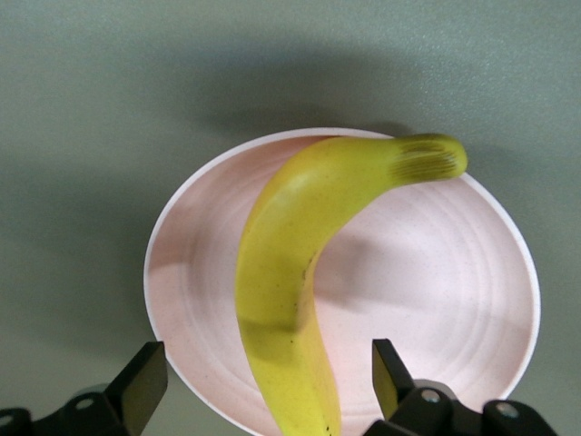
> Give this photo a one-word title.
Fruit
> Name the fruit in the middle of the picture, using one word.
Banana
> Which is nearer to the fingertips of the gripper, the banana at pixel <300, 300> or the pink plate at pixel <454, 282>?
the banana
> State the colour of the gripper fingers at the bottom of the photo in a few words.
Mostly black
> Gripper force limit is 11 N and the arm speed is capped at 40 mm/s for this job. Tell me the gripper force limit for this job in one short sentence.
The gripper force limit is 11 N.
